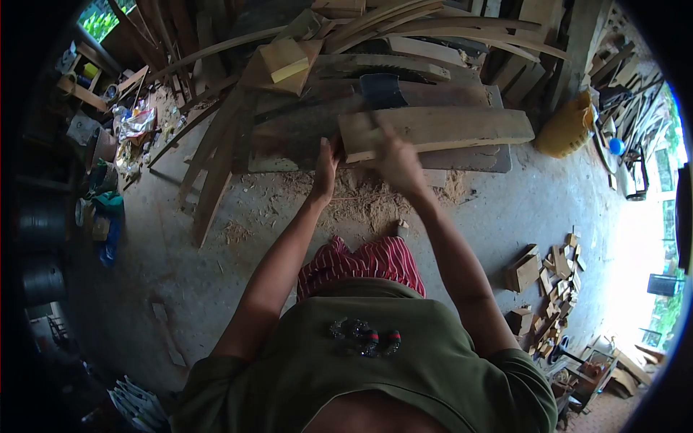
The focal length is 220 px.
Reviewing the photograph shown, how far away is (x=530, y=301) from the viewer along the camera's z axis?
1.349 metres

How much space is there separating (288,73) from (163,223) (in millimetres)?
1539

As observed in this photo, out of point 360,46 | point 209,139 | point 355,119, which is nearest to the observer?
point 355,119

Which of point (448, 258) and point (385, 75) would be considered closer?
point (448, 258)

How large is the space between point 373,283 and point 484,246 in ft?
4.214

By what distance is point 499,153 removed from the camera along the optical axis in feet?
1.715

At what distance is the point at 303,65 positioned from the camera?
45.8cm

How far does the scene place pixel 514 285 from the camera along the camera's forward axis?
1240 mm

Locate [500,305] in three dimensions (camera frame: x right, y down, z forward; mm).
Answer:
(1147, 673, 1350)

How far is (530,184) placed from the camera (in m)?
1.369

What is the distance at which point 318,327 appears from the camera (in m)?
0.200

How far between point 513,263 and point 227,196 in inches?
80.04

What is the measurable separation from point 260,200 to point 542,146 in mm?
2373

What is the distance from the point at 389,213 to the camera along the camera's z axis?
1331mm

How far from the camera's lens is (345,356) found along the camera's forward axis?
17.1cm

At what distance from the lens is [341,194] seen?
4.311 ft

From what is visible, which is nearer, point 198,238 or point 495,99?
point 495,99

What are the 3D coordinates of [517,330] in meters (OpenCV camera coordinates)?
(1.281, 0.872, 1.217)

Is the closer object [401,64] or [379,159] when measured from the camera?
[379,159]

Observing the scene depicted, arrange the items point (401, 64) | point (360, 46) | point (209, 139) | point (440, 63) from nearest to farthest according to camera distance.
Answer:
1. point (401, 64)
2. point (440, 63)
3. point (360, 46)
4. point (209, 139)

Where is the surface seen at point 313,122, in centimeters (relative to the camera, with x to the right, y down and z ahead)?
(-9.4, -22.9, 48.8)

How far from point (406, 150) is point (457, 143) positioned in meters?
0.182

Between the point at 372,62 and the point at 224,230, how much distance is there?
1305 mm
